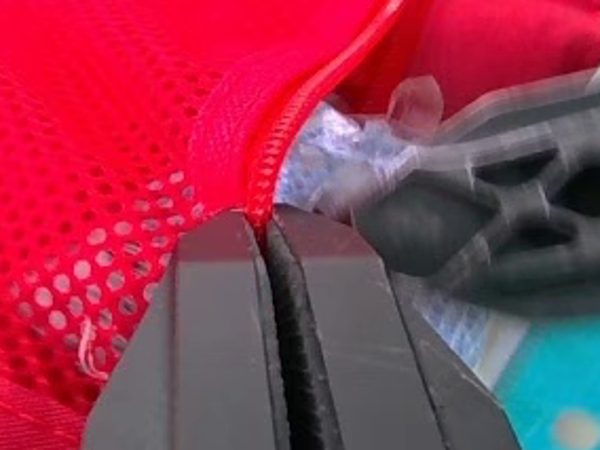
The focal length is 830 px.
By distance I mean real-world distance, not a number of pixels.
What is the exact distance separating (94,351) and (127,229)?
0.065 feet

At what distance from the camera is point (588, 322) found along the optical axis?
103mm

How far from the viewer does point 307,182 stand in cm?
11.0

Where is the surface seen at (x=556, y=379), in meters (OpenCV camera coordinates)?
(0.030, 0.018, 0.107)

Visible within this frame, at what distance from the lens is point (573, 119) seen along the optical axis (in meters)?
0.100

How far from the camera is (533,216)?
99 mm

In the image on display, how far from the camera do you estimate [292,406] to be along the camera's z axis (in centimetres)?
7.3

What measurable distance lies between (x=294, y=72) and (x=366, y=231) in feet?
0.081

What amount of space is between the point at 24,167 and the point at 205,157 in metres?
0.040

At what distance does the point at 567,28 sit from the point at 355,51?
0.079 meters

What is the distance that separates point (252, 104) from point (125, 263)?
0.029 metres

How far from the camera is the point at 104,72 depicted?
147mm

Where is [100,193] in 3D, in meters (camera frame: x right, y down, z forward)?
(-0.031, -0.005, 0.128)

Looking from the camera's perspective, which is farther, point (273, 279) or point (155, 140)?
point (155, 140)

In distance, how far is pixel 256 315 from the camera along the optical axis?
7.3cm

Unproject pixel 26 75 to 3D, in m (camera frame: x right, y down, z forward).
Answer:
(-0.051, -0.028, 0.148)

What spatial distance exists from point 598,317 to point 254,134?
0.046 meters

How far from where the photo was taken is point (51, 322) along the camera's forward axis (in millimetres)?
110

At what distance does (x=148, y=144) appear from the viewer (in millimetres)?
135
